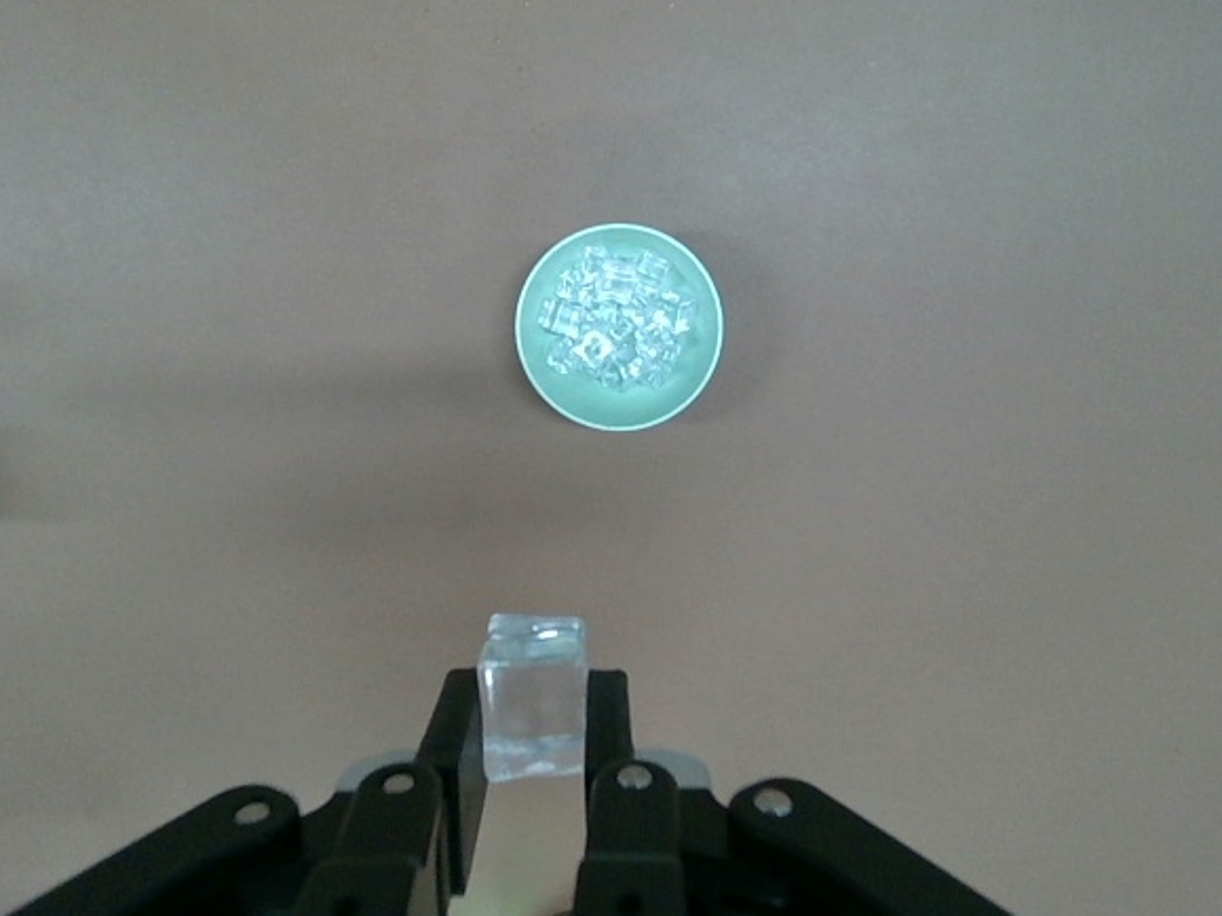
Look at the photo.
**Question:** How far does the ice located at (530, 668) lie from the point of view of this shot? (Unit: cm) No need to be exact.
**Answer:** 15 centimetres from the camera.

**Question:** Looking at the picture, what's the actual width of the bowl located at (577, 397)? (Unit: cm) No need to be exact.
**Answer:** My estimate is 14 centimetres.

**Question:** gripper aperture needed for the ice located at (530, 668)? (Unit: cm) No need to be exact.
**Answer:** Probably around 2 centimetres.

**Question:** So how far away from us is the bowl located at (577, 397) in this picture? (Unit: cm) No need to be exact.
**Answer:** It's 57 centimetres away.

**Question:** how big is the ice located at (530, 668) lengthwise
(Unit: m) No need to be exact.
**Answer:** 0.03 metres.

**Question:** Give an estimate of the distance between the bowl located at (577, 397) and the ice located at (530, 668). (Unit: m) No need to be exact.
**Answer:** About 0.43 metres.

